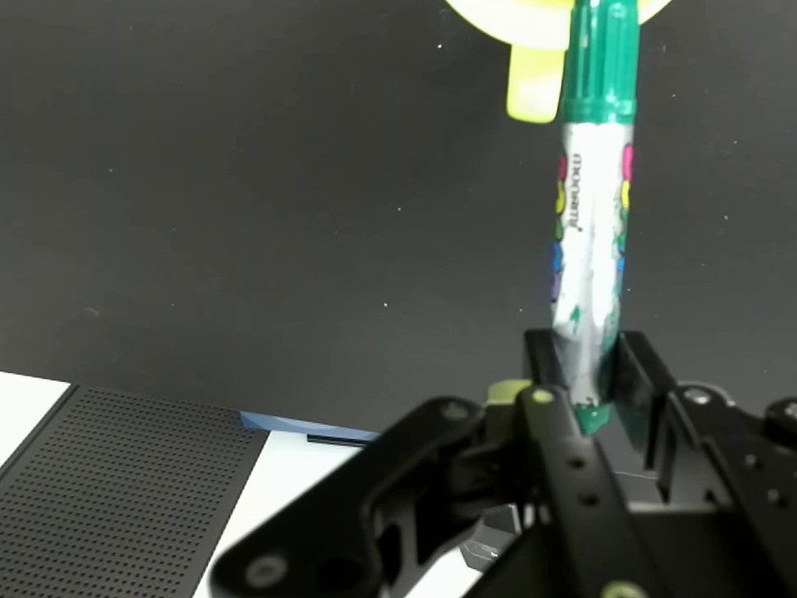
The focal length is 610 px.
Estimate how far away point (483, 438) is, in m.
0.121
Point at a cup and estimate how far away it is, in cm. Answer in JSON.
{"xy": [536, 80], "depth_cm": 20.5}
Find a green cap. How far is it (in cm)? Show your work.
Location: (598, 100)
Edges: (565, 59), (637, 62)
Size in the image = √((637 - 565)² + (62 - 59)²) = 72 px
Physical size ≈ 1.8 cm
Depth = focal length × physical size / size in the image = 610 × 1.8 / 72 = 15.2 cm
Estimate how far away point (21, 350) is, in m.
0.441
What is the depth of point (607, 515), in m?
0.086
